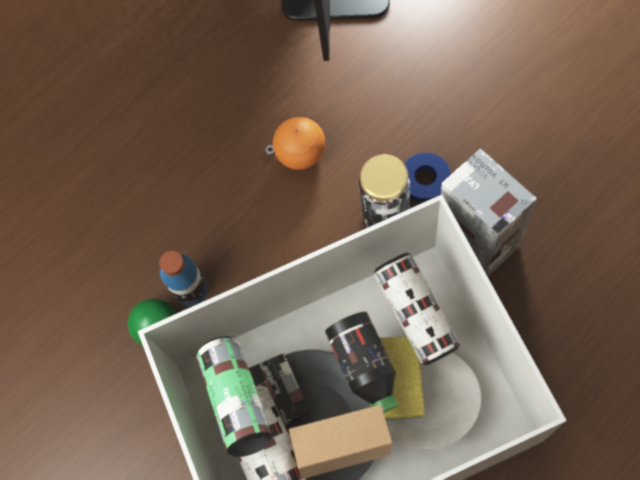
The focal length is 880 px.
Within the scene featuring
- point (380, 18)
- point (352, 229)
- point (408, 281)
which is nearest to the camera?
point (408, 281)

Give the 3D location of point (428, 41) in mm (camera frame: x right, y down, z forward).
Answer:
(166, -304, 1341)

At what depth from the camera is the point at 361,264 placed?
1153 millimetres

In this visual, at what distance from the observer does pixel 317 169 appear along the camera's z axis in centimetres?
128.1

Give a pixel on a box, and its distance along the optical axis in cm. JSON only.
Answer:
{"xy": [488, 209], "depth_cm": 105.6}

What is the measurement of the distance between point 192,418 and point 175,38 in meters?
0.61

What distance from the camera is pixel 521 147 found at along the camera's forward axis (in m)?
1.26

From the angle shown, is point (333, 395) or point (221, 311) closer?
point (221, 311)

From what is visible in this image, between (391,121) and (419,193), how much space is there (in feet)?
0.43

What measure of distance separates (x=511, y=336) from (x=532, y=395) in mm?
84

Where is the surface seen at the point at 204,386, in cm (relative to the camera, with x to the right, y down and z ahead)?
(-15.5, 19.7, 118.0)

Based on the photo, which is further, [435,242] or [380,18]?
[380,18]

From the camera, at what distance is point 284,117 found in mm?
1316

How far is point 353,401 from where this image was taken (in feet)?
3.77

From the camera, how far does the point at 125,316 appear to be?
48.33 inches

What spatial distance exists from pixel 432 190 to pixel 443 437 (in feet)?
1.14

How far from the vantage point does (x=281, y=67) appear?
134.7 centimetres

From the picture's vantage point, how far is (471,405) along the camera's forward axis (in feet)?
3.64
